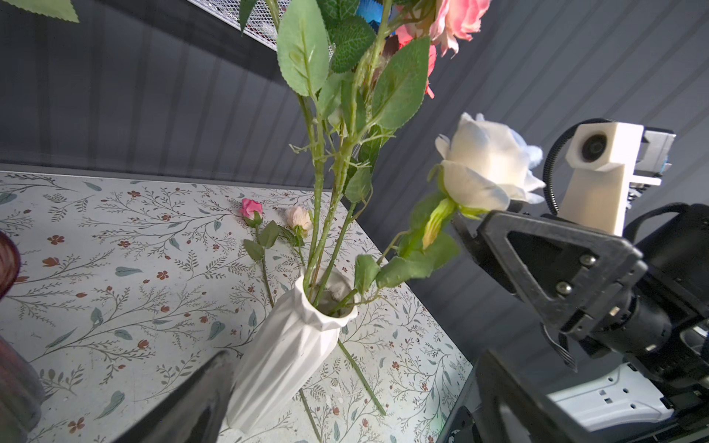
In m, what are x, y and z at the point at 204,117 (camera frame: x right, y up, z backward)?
(-0.340, 0.221, -0.561)

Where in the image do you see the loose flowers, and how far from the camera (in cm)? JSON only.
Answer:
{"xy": [251, 208], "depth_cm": 59.0}

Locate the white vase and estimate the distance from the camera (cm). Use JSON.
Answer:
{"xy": [291, 345], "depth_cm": 24.2}

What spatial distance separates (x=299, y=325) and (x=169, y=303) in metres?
0.284

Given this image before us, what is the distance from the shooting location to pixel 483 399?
0.295 ft

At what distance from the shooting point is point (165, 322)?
1.211 ft

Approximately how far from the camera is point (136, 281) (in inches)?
15.14

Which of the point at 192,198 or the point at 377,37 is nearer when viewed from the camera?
the point at 377,37

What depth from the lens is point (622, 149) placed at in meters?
0.167

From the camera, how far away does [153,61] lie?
448mm

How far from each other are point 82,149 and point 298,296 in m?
0.558

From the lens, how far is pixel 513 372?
79 millimetres

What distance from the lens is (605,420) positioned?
1.182ft

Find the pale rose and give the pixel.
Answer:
(487, 169)

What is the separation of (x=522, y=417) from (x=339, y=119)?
172 mm

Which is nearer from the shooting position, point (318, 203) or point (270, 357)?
point (318, 203)

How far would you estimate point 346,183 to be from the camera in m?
0.235

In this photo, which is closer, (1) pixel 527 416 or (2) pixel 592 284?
(1) pixel 527 416

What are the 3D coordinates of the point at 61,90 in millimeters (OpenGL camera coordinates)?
(-479, 201, -405)

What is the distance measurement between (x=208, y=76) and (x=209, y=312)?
43.9cm
